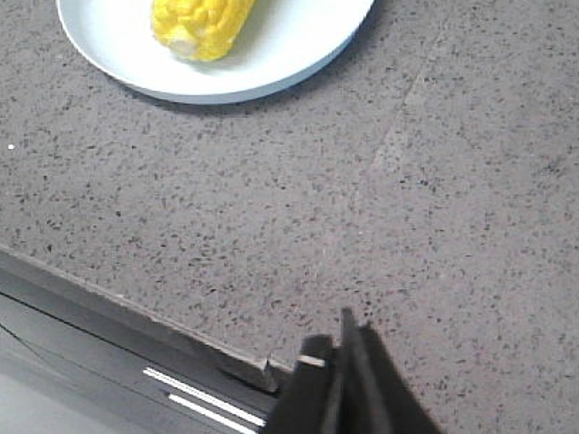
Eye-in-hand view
> How far does the spot at (524, 158) lie from the point of view of this shot?
A. 15.7 centimetres
B. 34.1 centimetres
C. 7.2 centimetres
B
> Tell me if the spot at (315, 349) is nearer to the camera than 20 centimetres.
A. Yes
B. No
A
> Please tell me the depth of the spot at (349, 207) as seen from the camera.
A. 57.6 centimetres
B. 33.7 centimetres
B
> how much farther is the spot at (249, 107) compared to the spot at (522, 230)
A. 2.7 centimetres
B. 0.7 centimetres
C. 1.4 centimetres
D. 5.2 centimetres
D
> How far away from the viewer does the spot at (227, 349) sit?
A. 8.0 centimetres
B. 4.1 centimetres
C. 15.7 centimetres
D. 30.8 centimetres
D
> the camera and the spot at (327, 268) more than 70 centimetres apart?
A. Yes
B. No
B
